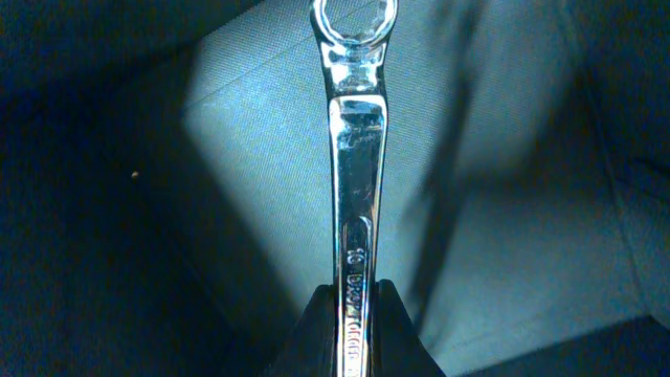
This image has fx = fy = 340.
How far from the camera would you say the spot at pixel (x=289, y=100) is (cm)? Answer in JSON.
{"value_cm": 13.2}

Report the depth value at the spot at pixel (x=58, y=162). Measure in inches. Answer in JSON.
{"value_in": 4.8}

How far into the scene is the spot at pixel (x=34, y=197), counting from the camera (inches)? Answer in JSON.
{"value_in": 4.3}

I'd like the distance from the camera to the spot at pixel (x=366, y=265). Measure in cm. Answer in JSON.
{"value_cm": 8.0}

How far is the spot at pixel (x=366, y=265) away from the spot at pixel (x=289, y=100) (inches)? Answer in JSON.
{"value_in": 3.0}

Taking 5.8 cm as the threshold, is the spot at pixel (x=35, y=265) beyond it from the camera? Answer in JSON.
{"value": true}

